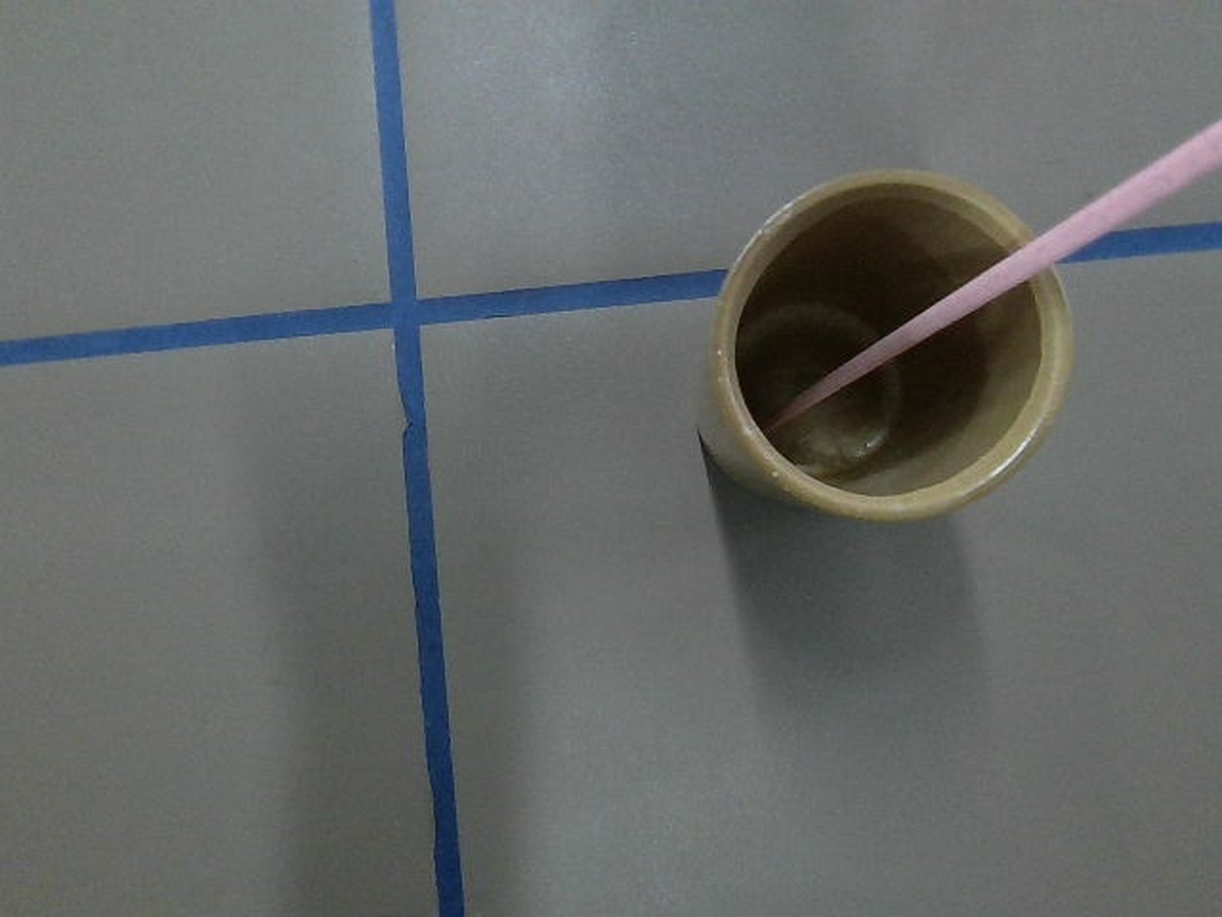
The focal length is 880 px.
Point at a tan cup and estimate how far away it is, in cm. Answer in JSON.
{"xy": [871, 247], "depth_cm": 25.0}
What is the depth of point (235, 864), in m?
0.343
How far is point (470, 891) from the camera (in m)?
0.338
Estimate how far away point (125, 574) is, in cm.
34.8
